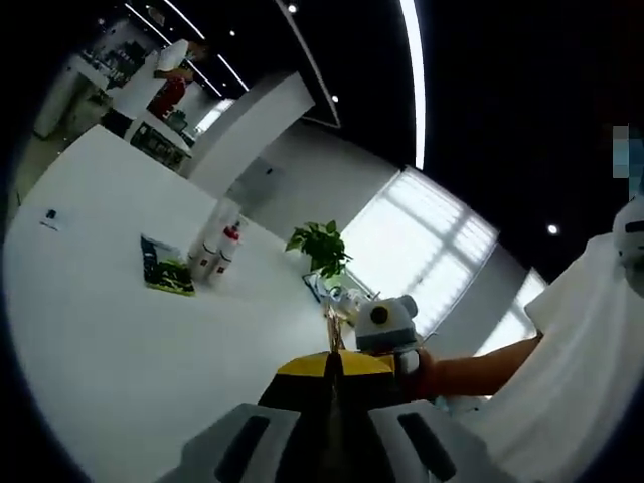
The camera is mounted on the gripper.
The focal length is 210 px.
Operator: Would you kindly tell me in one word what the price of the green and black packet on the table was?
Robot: Unknown
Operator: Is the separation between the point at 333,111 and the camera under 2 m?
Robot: nope
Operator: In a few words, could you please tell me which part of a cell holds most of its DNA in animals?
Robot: The cell nucleus
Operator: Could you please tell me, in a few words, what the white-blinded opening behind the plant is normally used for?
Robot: Letting in daylight
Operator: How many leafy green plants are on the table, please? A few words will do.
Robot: Just one plant
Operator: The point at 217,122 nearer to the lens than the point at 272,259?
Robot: nope
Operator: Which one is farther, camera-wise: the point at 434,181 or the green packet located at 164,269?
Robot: point at 434,181
